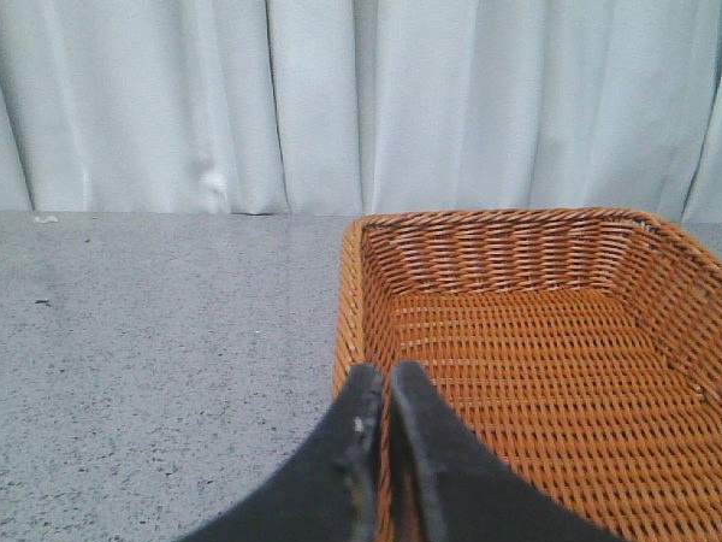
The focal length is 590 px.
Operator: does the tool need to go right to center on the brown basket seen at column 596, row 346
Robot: Yep.
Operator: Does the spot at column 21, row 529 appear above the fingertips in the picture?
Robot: Nope.
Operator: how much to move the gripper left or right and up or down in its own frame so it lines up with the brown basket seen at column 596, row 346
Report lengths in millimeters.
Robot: Right by 146 millimeters / down by 117 millimeters.
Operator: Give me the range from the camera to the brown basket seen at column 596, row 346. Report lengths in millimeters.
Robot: About 396 millimeters.
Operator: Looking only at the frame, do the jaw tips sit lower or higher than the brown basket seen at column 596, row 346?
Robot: Lower.
